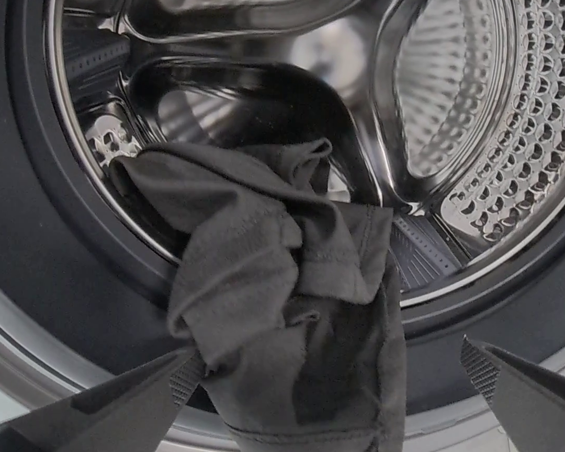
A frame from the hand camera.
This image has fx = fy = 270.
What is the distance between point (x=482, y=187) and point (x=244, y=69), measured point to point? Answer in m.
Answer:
0.337
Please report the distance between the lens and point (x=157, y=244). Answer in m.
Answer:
0.140
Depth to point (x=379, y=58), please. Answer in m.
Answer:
0.252
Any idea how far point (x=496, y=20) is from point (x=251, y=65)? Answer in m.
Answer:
0.328
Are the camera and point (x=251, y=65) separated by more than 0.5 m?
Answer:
No.
